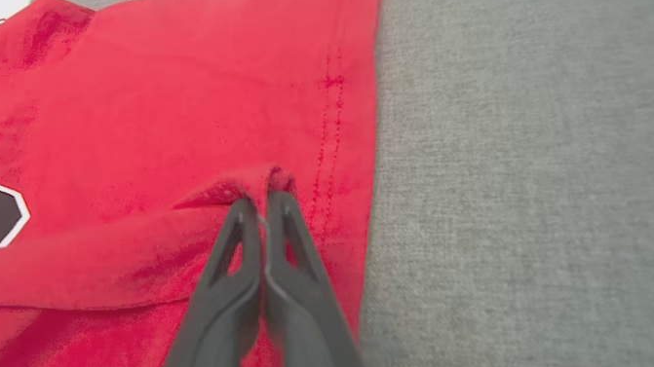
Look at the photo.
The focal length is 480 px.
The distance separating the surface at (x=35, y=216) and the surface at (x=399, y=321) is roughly 0.15 m.
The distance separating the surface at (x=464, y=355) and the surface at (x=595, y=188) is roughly 0.06 m.
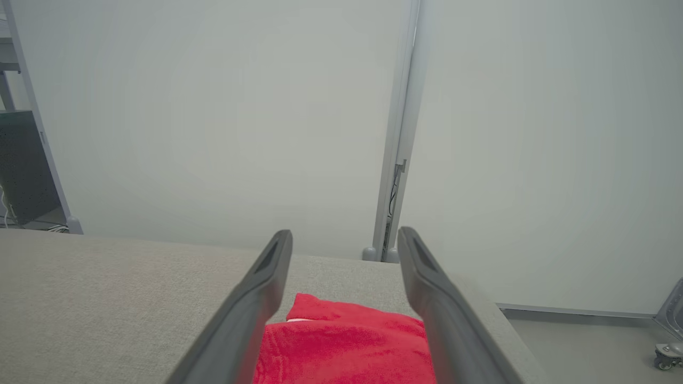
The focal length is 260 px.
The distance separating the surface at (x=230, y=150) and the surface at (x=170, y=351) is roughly 0.55 m.
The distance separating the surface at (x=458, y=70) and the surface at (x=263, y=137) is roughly 0.50 m.
